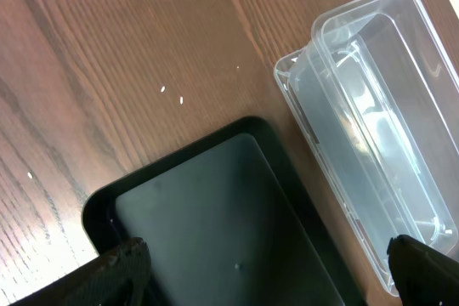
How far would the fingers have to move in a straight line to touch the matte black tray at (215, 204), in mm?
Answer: 205
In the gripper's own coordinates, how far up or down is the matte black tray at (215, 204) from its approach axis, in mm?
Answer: down by 105
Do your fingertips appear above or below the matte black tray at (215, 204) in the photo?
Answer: below
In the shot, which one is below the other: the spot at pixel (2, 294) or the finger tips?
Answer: the spot at pixel (2, 294)
